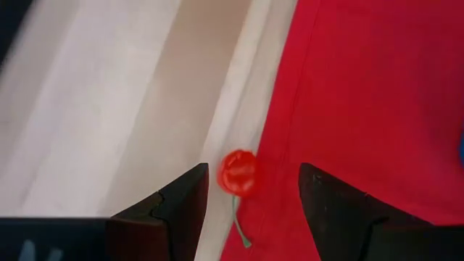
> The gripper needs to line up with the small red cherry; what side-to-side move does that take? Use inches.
Maybe 0.3 in to the left.
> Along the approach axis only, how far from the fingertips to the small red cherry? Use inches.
Around 0.5 in to go.
